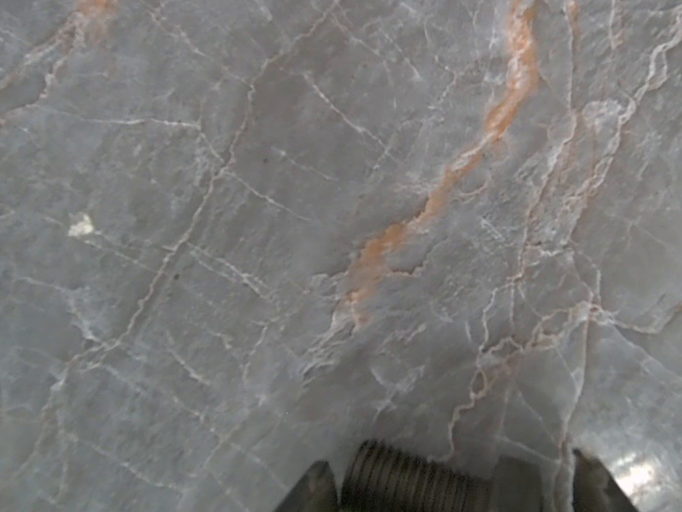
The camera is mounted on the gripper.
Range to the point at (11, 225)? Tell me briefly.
About 5.3 in from the camera.
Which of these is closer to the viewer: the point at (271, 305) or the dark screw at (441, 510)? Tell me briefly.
It looks like the dark screw at (441, 510) is nearer.
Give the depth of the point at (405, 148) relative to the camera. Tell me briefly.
Maybe 4.3 in.
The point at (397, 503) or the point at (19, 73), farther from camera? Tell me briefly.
The point at (19, 73) is farther.
